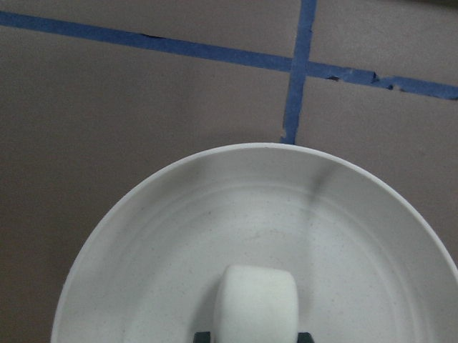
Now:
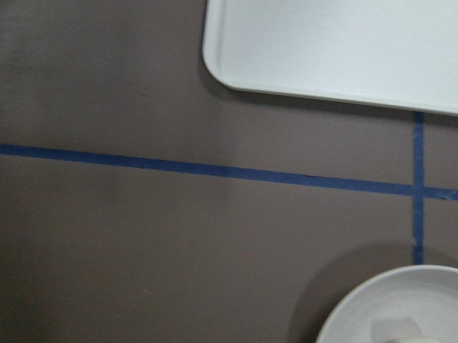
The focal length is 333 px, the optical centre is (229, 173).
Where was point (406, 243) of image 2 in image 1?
[273, 133]
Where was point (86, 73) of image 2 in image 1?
out of view
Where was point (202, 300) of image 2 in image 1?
out of view
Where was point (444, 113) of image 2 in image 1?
out of view
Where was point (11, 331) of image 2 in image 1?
out of view
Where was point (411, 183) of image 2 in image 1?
[291, 55]
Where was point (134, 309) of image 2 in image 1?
out of view
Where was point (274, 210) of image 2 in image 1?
[91, 76]
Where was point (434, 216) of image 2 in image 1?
[319, 101]
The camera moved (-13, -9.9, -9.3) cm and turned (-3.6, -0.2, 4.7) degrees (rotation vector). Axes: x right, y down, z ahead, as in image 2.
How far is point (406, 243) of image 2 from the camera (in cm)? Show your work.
Same point in image 1: (273, 133)
Lens distortion: small
Without the rotation = (273, 133) rotated by (3.6, 0.2, -4.7) degrees = (270, 108)
Disparity in x = 270 - 406 = -136 px
Pixels from centre = 270 - 229 = 41 px
Depth = (focal length * move right - pixels from centre * move ahead) / disparity = (333 * (-13) - 41 * (-9.3)) / (-136) = (-4329 - (-381.3)) / (-136) = -3947.7 / (-136) = 29.0 cm
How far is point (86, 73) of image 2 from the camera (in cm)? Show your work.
Same point in image 1: out of view, so can't triangulate
Depth by eye ≈ 31.5 cm
